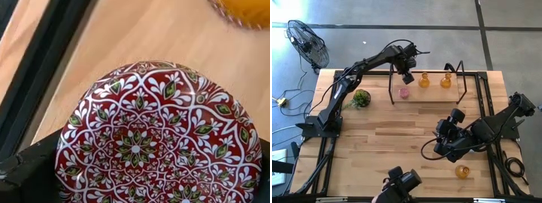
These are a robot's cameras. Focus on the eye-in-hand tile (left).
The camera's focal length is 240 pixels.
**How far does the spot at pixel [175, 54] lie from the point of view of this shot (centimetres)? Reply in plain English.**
Looking through the camera, the spot at pixel [175, 54] is about 13.1 centimetres away.

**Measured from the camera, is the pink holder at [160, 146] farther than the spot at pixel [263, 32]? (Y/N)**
N.

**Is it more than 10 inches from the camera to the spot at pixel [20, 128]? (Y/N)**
N.

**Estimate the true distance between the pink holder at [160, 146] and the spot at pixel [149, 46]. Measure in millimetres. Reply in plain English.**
The 3D distance between the pink holder at [160, 146] and the spot at pixel [149, 46] comes to 70 millimetres.

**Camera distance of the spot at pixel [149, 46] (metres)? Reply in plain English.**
The z-distance from the camera to the spot at pixel [149, 46] is 0.129 metres.

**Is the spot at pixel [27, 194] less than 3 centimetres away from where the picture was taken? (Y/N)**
N.

